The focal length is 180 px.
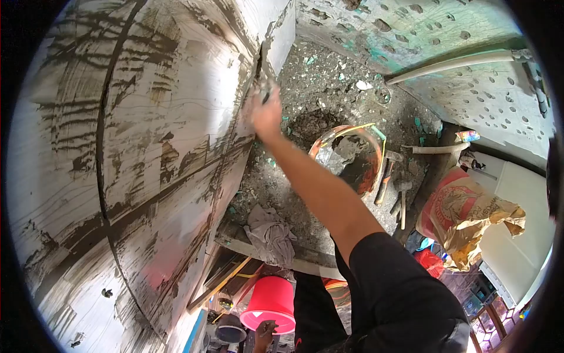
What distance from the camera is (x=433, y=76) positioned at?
15.02 inches

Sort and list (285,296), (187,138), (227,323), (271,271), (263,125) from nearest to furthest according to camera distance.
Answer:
1. (187,138)
2. (263,125)
3. (285,296)
4. (271,271)
5. (227,323)

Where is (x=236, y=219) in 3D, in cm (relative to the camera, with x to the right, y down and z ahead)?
(-23.7, 20.7, 89.3)

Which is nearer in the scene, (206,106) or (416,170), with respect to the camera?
(206,106)

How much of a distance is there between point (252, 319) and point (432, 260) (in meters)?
1.17

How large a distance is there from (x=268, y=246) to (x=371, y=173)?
0.54 meters

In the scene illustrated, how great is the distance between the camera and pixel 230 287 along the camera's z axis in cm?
89.4

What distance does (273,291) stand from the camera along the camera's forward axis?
0.96m

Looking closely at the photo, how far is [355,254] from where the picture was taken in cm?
23.2

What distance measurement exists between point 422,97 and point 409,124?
0.531ft

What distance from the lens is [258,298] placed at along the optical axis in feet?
3.01

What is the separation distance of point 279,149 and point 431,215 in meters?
0.70

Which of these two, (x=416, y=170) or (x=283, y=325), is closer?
(x=416, y=170)

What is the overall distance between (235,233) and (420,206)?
95.6cm

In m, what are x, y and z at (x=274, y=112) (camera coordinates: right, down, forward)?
(-0.018, -0.135, 0.355)

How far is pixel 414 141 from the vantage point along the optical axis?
729 mm

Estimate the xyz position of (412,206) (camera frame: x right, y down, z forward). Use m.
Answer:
(0.723, 0.157, 0.813)

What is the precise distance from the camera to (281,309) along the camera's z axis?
823mm

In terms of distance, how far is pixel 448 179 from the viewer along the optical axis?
528mm

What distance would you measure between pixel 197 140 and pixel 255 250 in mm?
646

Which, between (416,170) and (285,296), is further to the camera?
(285,296)

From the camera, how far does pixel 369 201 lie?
2.732ft

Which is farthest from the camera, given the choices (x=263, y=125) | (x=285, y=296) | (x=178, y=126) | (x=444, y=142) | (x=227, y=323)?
(x=227, y=323)
